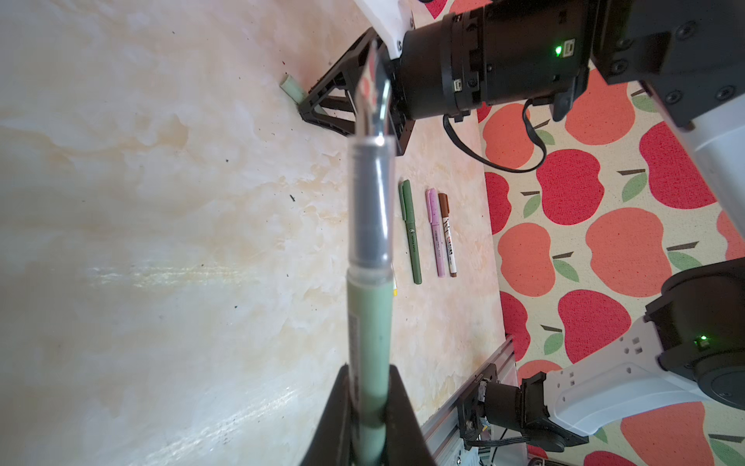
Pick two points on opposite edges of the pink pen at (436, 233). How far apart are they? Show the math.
Actual size ≈ 13.6 cm
Edge pixels: (430, 189), (442, 276)
Size in the image = sqrt((442 - 430)^2 + (276 - 189)^2) = 88 px
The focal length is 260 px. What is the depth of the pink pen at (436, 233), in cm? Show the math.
Distance = focal length * actual size / size in the image = 260 * 13.6 / 88 = 40.2 cm
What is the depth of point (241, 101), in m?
0.203
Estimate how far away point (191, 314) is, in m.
0.158
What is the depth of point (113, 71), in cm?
14.6
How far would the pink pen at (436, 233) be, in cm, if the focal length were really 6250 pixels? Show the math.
Distance = focal length * actual size / size in the image = 6250 * 13.6 / 88 = 965.9 cm
